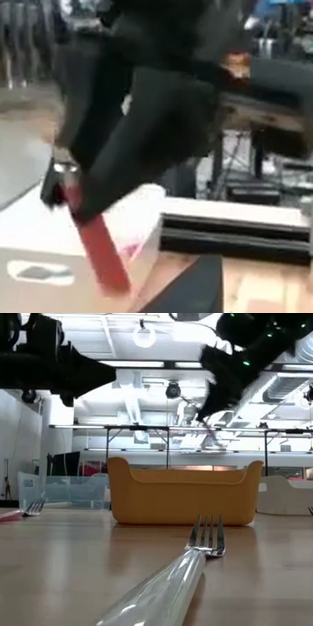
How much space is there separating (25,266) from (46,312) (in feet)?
0.146

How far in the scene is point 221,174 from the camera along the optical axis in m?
2.938

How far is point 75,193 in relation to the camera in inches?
11.22

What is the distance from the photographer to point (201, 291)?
0.277 ft

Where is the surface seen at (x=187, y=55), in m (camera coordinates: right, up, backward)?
(0.017, 0.051, -0.288)

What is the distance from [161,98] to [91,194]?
58 mm

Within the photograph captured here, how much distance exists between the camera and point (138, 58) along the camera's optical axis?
293mm

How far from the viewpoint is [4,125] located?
505.9 centimetres

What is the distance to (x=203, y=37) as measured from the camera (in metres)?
0.294

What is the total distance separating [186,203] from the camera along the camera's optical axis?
2.631 ft

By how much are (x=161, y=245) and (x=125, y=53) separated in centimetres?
40.7

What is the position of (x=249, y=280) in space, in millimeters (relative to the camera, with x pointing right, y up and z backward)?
(100, -134, -597)

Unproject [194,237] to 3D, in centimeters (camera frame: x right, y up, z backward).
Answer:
(4.7, -9.6, -67.1)

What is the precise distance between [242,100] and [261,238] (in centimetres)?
41.8

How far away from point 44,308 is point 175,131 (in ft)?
0.917

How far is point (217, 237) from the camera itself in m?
0.672

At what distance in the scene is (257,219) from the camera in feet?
2.395

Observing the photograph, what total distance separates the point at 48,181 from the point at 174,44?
0.093m
